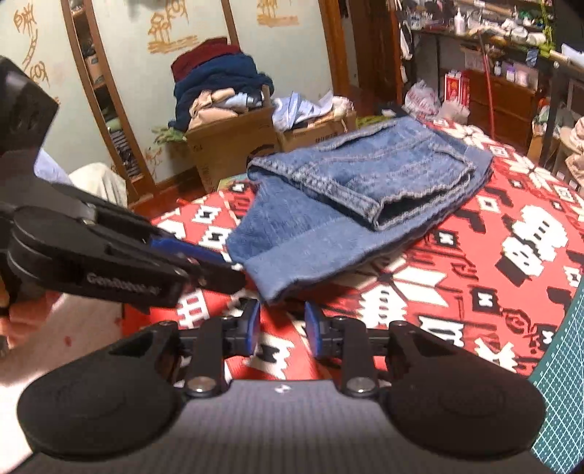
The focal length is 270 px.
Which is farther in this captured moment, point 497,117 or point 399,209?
point 497,117

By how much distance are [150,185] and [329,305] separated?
5.075ft

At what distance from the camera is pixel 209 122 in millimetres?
1083

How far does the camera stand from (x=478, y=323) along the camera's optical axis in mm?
159

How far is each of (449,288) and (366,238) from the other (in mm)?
81

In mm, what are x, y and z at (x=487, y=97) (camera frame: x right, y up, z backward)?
(1199, 861, -1113)

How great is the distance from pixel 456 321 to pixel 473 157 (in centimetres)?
22.3

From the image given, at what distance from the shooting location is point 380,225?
207mm

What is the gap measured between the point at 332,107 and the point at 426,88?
91.0cm

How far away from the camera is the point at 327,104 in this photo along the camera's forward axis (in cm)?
128.1

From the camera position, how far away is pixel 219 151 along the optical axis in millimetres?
1176

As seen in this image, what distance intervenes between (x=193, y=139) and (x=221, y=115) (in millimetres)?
161

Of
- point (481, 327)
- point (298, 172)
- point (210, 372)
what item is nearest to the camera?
point (210, 372)

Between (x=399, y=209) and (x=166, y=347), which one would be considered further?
(x=399, y=209)

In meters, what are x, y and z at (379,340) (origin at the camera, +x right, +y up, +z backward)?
(0.032, -0.033, -0.083)

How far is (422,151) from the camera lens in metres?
0.274

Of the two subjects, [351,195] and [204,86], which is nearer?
[351,195]

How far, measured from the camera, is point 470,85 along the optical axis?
120.9 centimetres

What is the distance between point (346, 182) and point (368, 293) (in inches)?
4.30

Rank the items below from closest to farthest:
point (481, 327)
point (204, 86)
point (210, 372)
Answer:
point (210, 372) < point (481, 327) < point (204, 86)

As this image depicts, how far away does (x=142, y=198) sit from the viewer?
144.8 cm

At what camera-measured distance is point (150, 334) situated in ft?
0.247

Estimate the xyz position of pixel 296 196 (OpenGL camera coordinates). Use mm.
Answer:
(11, 43, -250)
